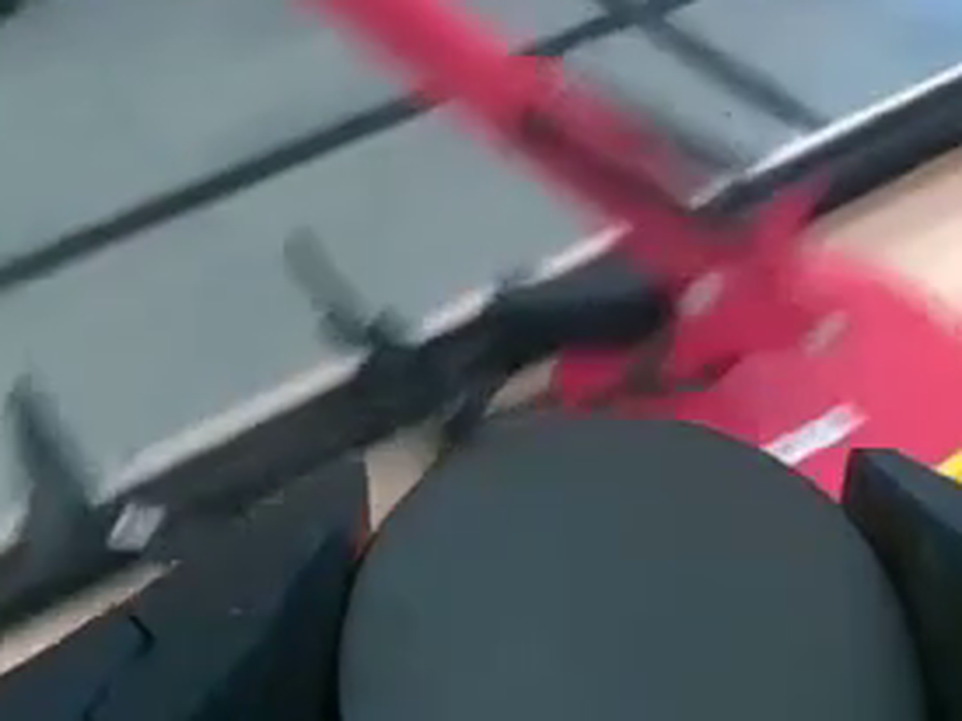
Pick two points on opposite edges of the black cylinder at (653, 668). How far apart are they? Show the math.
Real size ≈ 4.2 cm
Endpoints: (341, 668), (914, 668)
Size in pixels = 914 − 341 = 573 px
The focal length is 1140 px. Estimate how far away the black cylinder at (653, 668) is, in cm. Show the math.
Depth = focal length × real size / size in pixels = 1140 × 4.2 / 573 = 8.4 cm
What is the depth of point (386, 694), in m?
0.08
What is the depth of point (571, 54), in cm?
221.1
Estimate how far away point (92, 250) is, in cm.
190.6
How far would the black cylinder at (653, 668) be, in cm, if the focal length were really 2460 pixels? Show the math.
Depth = focal length × real size / size in pixels = 2460 × 4.2 / 573 = 18.0 cm
